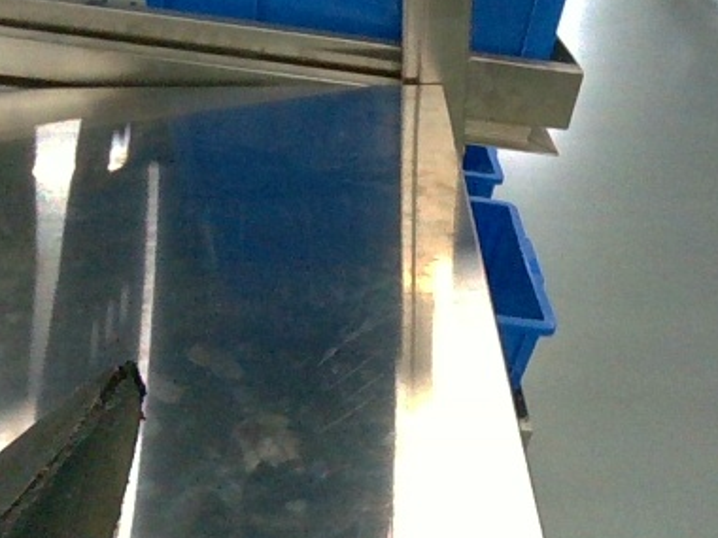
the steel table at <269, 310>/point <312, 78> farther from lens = Point <312, 78>
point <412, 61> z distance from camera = 0.733 m
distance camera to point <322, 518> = 0.331 m
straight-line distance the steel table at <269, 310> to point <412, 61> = 0.378 m
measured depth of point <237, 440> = 0.368 m
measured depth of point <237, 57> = 0.781 m
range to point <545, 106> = 0.816 m
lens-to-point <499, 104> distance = 0.816 m
